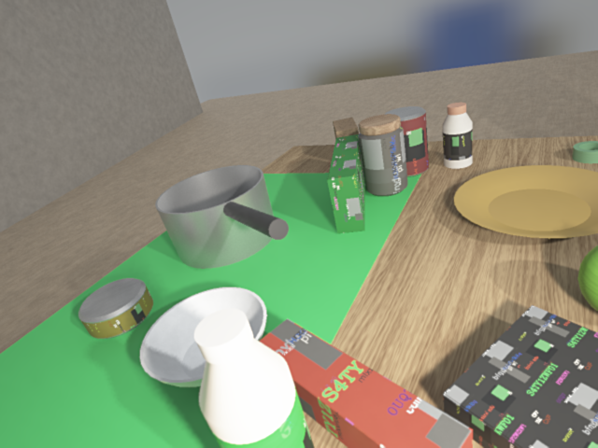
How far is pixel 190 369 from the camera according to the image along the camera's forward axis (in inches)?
15.90

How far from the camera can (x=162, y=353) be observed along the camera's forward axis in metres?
0.411

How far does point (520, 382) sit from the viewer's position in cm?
28.7

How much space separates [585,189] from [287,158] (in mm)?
602

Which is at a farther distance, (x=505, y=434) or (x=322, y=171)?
(x=322, y=171)

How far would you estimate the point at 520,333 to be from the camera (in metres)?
0.324

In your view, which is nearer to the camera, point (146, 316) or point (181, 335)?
point (181, 335)

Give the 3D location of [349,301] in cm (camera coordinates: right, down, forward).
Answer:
(5.8, 8.9, 44.7)

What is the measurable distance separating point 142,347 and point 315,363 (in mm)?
186

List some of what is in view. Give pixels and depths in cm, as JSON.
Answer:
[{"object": "bottle", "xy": [247, 387], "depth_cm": 21.5}, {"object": "can", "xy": [116, 308], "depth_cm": 47.5}, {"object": "jar", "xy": [383, 155], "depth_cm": 61.6}, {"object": "box", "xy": [348, 185], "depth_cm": 54.2}]

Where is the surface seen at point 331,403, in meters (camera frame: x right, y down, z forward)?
(0.024, 0.134, 0.290)

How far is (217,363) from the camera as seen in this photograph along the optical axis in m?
0.211

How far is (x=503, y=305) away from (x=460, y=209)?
17.0 cm

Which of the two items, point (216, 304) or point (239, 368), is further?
point (216, 304)

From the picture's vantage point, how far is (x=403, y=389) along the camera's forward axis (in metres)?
0.288

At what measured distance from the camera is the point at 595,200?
50.5 centimetres

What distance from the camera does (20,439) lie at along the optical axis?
37.8cm

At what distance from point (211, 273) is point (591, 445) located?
0.450 metres
